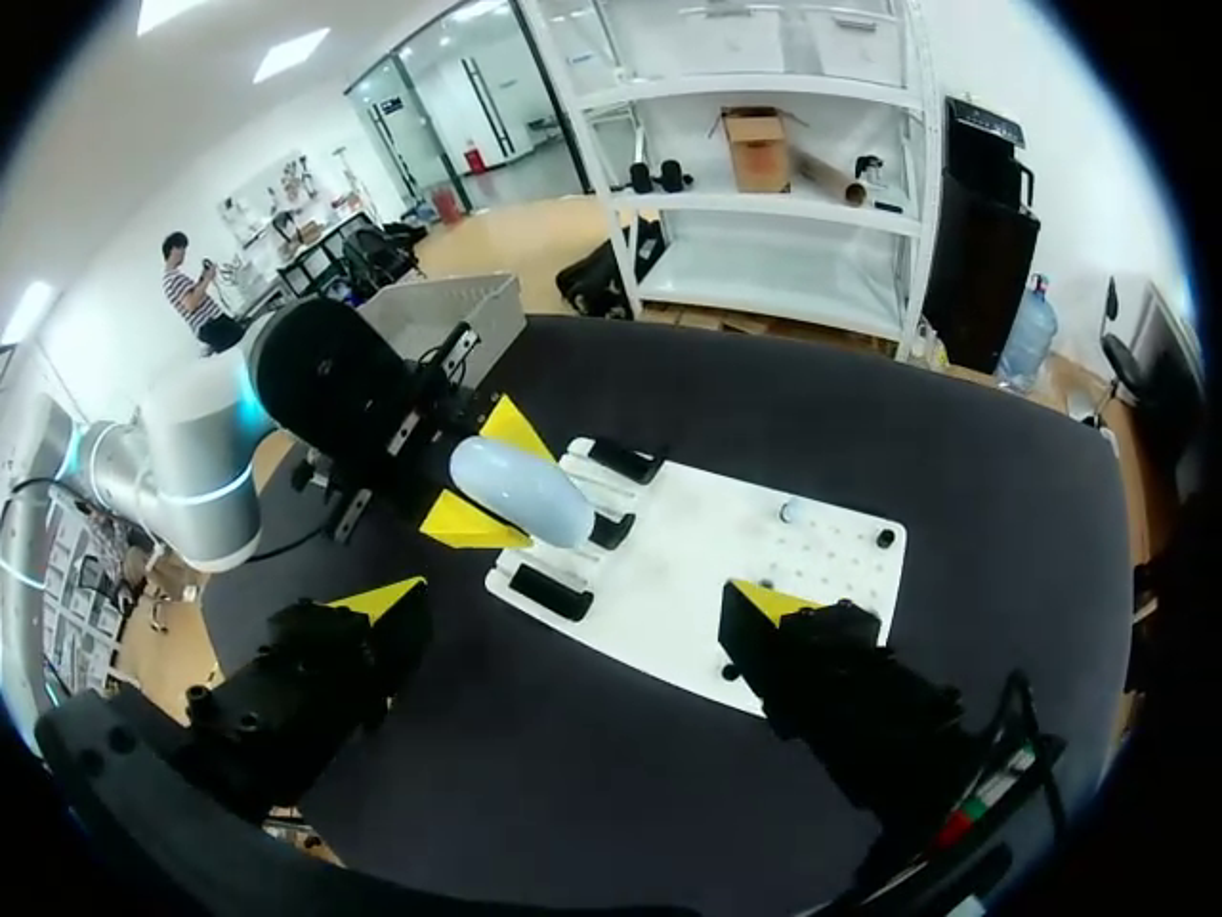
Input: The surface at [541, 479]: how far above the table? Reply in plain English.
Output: Relative to the table, the height of the surface at [541, 479] is 6.9 inches.
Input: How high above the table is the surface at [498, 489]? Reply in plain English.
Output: Measured up from the table, the surface at [498, 489] is at 7.0 inches.
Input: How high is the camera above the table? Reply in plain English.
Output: The camera is 11.1 inches above the table.
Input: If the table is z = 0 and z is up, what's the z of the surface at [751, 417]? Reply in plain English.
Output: Relative to the table, the height of the surface at [751, 417] is 0.0 inches.
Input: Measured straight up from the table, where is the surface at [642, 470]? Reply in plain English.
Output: Relative to the table, the height of the surface at [642, 470] is 0.9 inches.
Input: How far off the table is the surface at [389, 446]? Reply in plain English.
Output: The surface at [389, 446] is 6.4 inches above the table.
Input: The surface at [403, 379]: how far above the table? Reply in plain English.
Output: The surface at [403, 379] is 7.0 inches above the table.
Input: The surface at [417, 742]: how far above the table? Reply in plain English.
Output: Measured up from the table, the surface at [417, 742] is at 0.0 inches.
